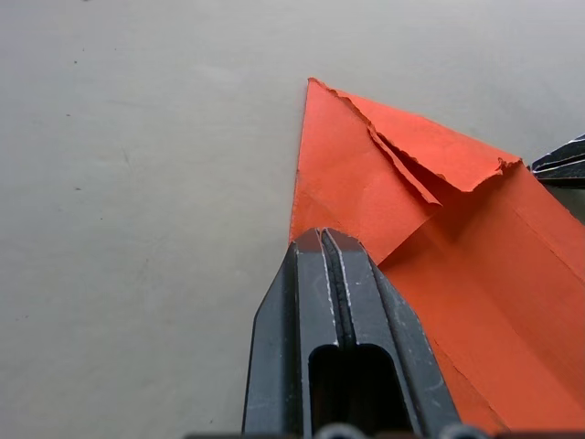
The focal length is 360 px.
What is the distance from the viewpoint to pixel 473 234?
12.0 cm

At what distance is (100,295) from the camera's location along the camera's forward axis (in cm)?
8.9

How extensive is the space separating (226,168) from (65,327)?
6.3cm

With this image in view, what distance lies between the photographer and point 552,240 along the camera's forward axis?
0.426 ft

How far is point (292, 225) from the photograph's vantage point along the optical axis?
113mm

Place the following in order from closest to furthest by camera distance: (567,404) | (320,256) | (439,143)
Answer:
(320,256) < (567,404) < (439,143)

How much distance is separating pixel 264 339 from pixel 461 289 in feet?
0.261

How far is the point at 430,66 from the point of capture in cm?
18.8

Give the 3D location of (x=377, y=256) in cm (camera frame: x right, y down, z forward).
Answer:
(2.4, 1.1, 10.4)

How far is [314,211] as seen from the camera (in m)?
0.107

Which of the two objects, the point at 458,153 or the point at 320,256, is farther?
the point at 458,153

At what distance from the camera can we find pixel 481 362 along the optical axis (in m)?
0.102

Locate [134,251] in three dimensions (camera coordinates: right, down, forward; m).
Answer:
(-0.043, 0.009, 0.097)

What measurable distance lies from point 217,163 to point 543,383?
0.389 ft

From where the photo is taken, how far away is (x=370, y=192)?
0.114 meters

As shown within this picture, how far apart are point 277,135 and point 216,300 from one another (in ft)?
0.216

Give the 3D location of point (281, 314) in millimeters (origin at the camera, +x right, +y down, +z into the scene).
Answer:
(-2, 17, 64)

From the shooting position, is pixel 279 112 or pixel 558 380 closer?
pixel 558 380

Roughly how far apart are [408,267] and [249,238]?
49 millimetres

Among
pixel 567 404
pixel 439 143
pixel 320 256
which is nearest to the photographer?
pixel 320 256

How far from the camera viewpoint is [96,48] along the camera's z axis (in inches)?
4.94

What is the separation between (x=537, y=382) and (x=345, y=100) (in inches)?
4.42
